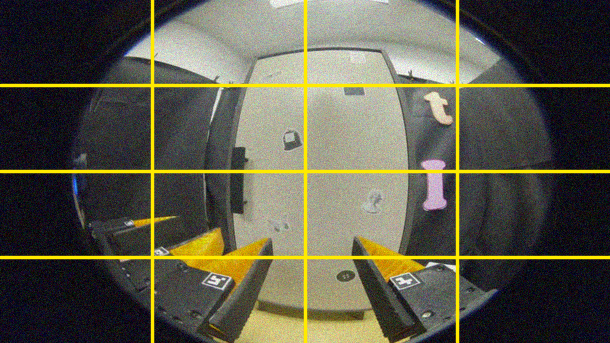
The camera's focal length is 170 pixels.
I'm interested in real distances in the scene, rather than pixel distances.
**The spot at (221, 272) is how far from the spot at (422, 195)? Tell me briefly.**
That's roughly 92.1 cm.

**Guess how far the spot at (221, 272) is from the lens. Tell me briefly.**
About 7.5 cm from the camera.

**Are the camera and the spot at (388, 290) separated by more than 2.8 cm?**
yes

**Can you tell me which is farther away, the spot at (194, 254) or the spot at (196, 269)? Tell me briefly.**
Looks like the spot at (194, 254).

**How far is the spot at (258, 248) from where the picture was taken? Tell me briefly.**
12.9 cm or so.

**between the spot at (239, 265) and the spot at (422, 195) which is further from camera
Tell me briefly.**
The spot at (422, 195) is farther.

